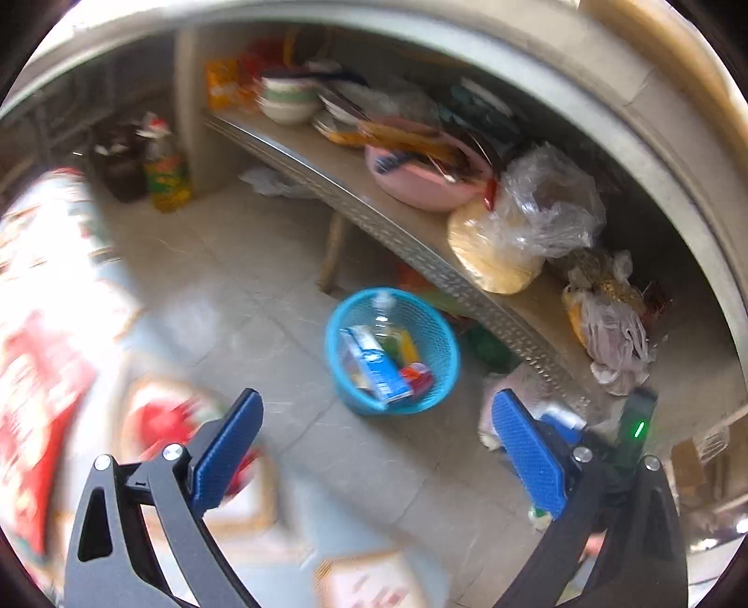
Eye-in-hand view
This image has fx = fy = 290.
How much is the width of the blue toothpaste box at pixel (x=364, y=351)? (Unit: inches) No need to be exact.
2
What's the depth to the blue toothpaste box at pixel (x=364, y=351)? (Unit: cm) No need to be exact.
51
